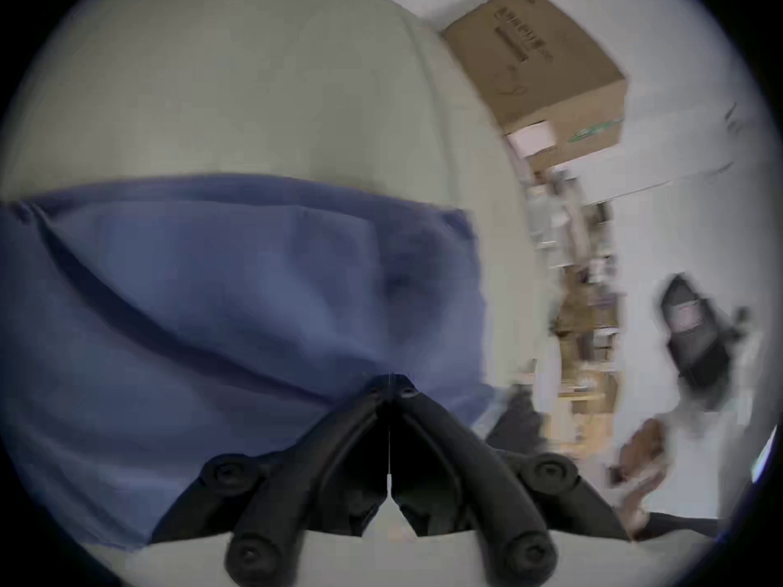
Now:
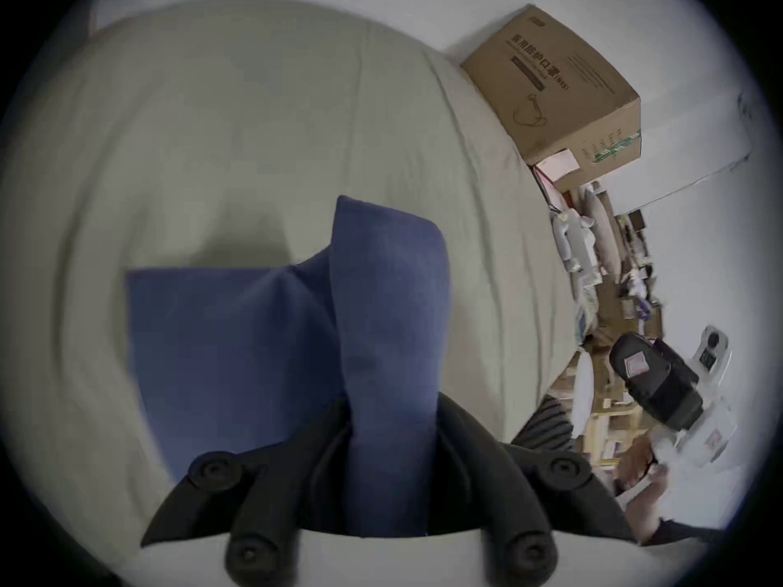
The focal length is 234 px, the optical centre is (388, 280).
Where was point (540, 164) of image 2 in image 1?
[515, 134]
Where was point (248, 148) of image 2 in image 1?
[157, 46]
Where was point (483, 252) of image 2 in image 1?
[450, 195]
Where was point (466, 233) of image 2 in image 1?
[429, 166]
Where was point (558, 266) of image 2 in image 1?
[529, 239]
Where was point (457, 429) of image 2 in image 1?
on the gripper
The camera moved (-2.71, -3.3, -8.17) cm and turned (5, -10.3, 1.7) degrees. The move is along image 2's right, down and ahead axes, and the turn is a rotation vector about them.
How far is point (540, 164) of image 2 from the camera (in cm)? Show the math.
Same point in image 1: (515, 134)
Lens distortion: too large to triangulate
Depth by eye ≈ 63.5 cm
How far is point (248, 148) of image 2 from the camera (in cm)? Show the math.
Same point in image 1: (157, 46)
Lens distortion: too large to triangulate
Depth by eye ≈ 16.4 cm
